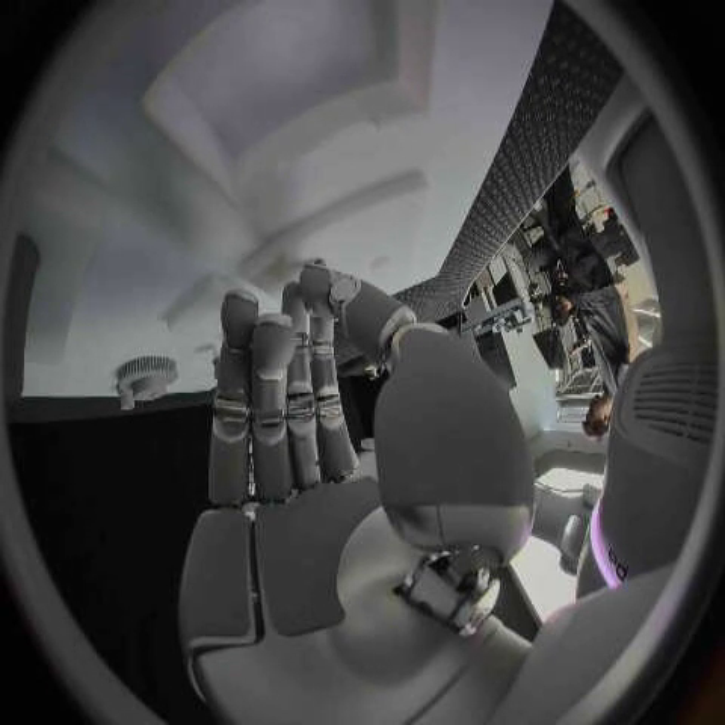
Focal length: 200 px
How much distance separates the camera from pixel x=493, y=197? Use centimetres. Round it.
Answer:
~13 centimetres
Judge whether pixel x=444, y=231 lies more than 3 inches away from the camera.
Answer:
Yep
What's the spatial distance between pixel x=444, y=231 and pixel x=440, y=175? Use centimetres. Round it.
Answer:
~6 centimetres
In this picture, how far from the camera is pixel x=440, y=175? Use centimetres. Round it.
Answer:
~9 centimetres
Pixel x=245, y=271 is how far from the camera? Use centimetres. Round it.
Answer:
~11 centimetres
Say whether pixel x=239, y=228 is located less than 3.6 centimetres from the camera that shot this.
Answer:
Nope
